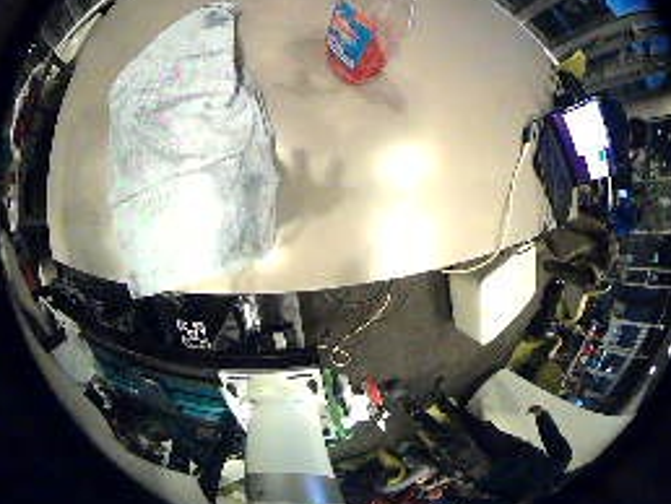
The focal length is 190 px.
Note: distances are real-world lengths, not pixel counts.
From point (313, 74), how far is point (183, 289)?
0.371m

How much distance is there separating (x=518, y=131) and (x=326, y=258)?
56.1 cm

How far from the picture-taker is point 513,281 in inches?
34.21

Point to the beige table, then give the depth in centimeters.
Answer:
(404, 172), 26.7 centimeters

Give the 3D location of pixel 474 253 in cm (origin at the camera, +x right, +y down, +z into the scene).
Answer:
(26.0, 1.7, 32.4)

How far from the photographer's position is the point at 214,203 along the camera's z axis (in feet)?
0.736

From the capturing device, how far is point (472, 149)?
0.282 meters

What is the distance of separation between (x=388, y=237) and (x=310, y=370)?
0.684 ft

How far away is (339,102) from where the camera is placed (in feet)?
0.747

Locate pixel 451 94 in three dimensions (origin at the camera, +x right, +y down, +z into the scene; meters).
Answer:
(0.223, -0.286, 0.251)

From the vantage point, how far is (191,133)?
18.1cm

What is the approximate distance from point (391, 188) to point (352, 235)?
9.0cm

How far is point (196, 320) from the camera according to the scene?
27.0 centimetres

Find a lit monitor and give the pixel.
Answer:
(586, 133)

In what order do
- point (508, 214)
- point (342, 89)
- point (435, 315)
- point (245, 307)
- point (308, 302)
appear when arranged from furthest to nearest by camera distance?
1. point (435, 315)
2. point (308, 302)
3. point (245, 307)
4. point (508, 214)
5. point (342, 89)

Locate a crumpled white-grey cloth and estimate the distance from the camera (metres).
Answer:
(191, 146), 0.187 metres

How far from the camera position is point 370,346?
1.171 m

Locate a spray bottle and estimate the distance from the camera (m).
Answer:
(357, 37), 0.129 m

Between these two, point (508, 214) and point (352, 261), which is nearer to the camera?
point (352, 261)

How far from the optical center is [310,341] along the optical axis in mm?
1084

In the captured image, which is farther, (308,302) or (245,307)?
(308,302)
